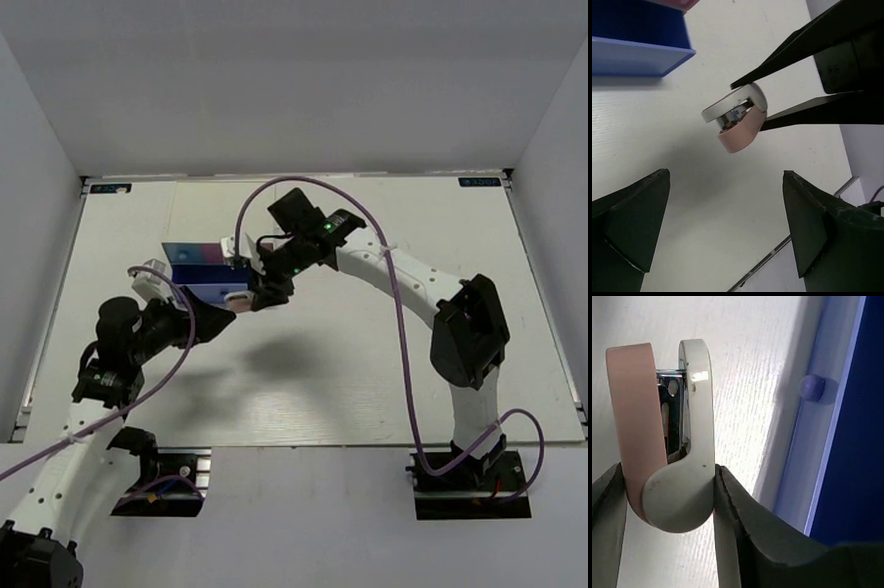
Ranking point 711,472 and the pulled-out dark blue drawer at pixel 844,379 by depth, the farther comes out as the pulled-out dark blue drawer at pixel 844,379.
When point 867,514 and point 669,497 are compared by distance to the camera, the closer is point 669,497.
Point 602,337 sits 29 cm from the camera.
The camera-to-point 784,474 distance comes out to 31 cm.
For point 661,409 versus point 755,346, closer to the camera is point 661,409.
